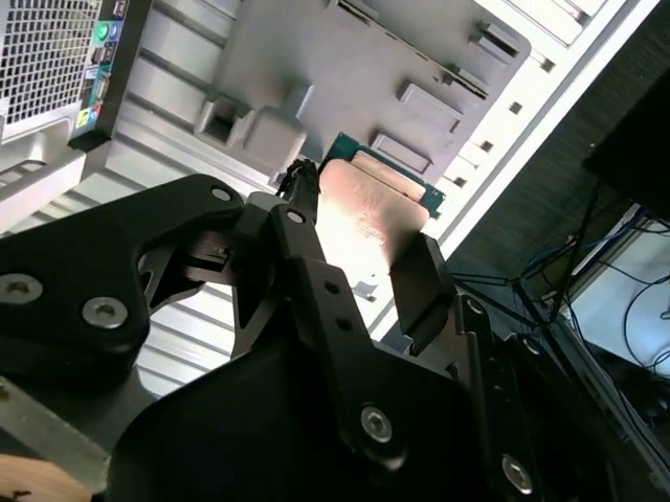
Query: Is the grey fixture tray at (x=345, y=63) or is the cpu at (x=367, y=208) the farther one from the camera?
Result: I think the grey fixture tray.
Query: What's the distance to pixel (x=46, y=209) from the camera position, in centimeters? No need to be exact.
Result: 41 centimeters from the camera.
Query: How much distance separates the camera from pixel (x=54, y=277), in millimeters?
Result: That's 66 millimeters.
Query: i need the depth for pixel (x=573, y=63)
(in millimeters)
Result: The camera is 340 millimeters from pixel (x=573, y=63).
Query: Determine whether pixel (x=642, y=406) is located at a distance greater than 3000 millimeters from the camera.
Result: No
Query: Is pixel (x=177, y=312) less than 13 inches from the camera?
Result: No
